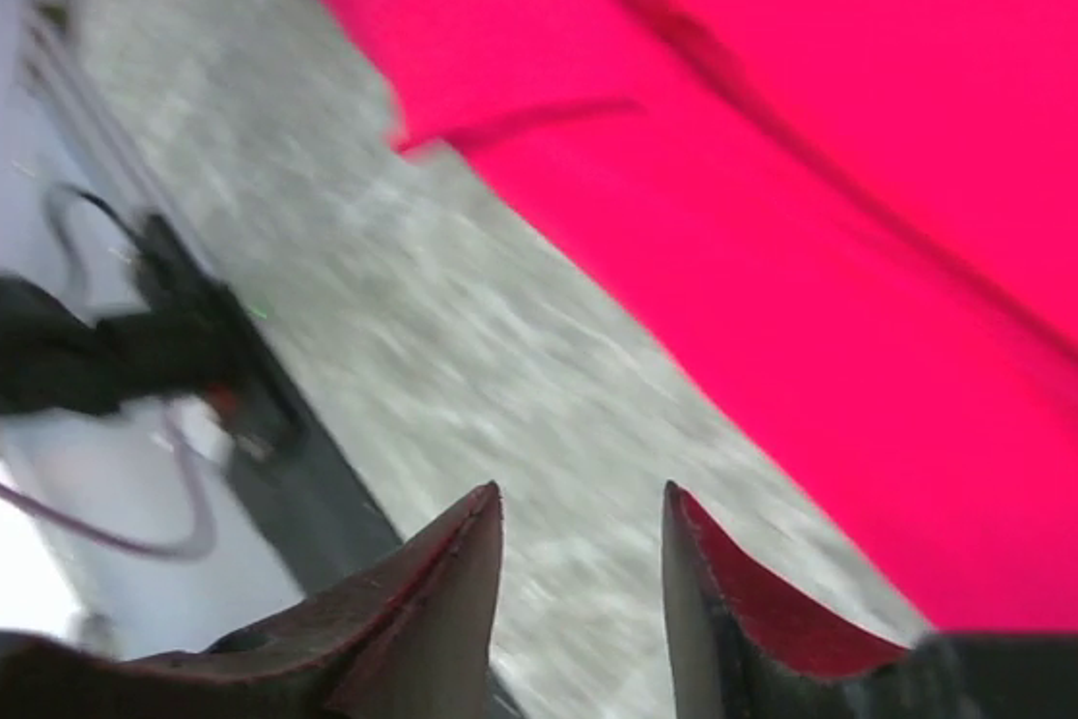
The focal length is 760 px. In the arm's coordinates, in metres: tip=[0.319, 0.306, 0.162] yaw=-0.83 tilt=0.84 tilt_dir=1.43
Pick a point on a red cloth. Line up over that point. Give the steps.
Red cloth: at (893, 190)
Going straight down, the gripper lands at: (839, 375)
Error right in the picture ~ 0.014 m
Error up in the picture ~ 0.061 m
Picture right, in the arm's axes = (cos(yaw), sin(yaw)) = (cos(-0.83), sin(-0.83)) = (0.675, -0.738)
Picture up, in the arm's axes = (-sin(yaw), cos(yaw)) = (0.738, 0.675)
Move = error right * picture right + error up * picture up = 0.014 * (0.675, -0.738) + 0.061 * (0.738, 0.675) = (0.054, 0.031) m
New position = tip + move = (0.319, 0.306) + (0.054, 0.031) = (0.373, 0.337) m
Length of the move = sqrt(0.054**2 + 0.031**2) = 0.062 m
Lined up before moving (within 0.02 m)? 0.062 >= 0.02, so no
